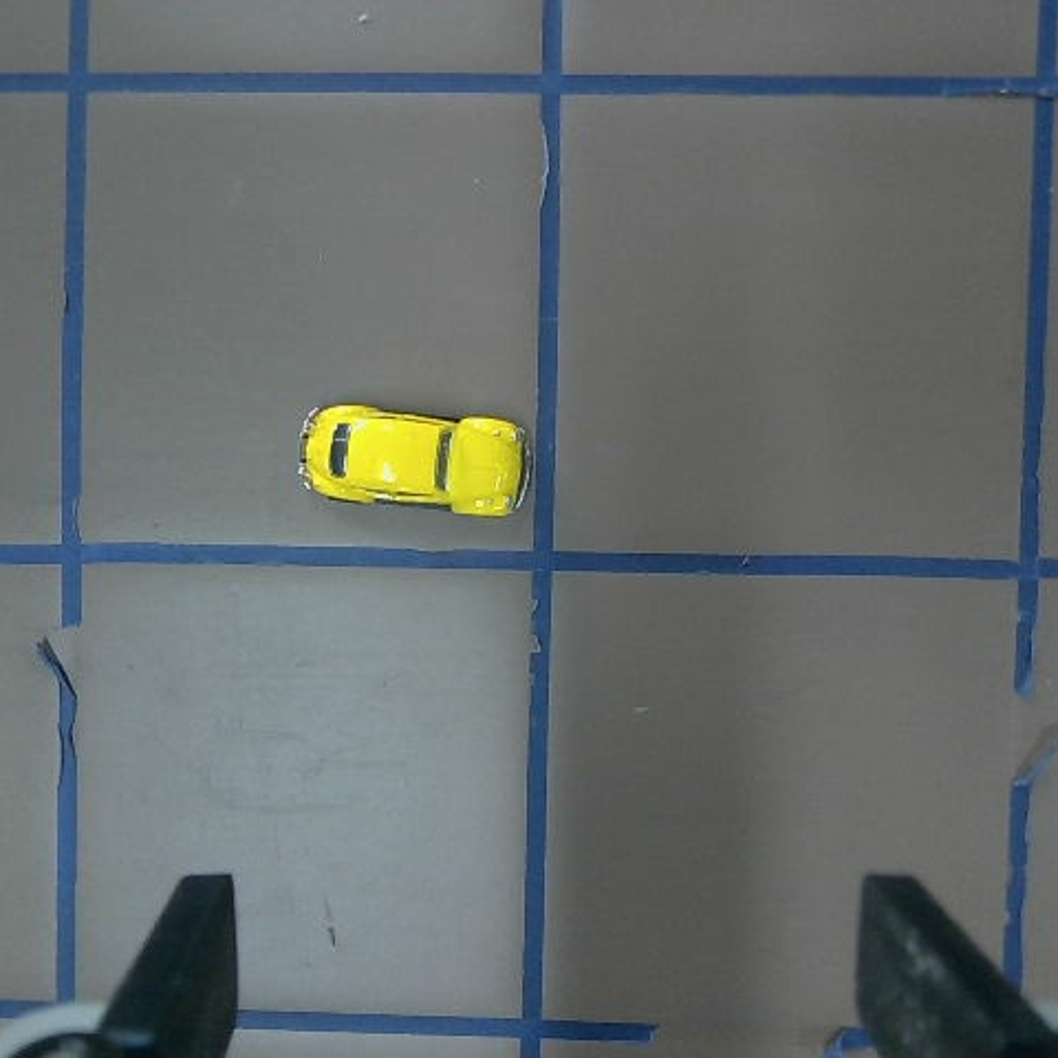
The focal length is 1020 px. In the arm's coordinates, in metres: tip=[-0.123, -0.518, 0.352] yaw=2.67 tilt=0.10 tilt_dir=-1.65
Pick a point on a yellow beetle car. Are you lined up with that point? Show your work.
Yellow beetle car: pixel (362, 452)
Where the gripper would land: (511, 634)
Error right in the picture ≈ -0.072 m
Error up in the picture ≈ 0.091 m
Picture right, in the arm's axes = (cos(yaw), sin(yaw)) = (cos(2.67), sin(2.67)) = (-0.891, 0.454)
Picture up, in the arm's axes = (-sin(yaw), cos(yaw)) = (-0.454, -0.891)
Move = error right × picture right + error up × picture up = -0.072 × (-0.891, 0.454) + 0.091 × (-0.454, -0.891) = (0.023, -0.114) m
Goal = tip + move = (-0.123, -0.518) + (0.023, -0.114) = (-0.100, -0.632) m
Length of the move = √(0.023² + (-0.114)²) = 0.116 m
Lined up (within 0.02 m)? 0.116 ≥ 0.02, so no
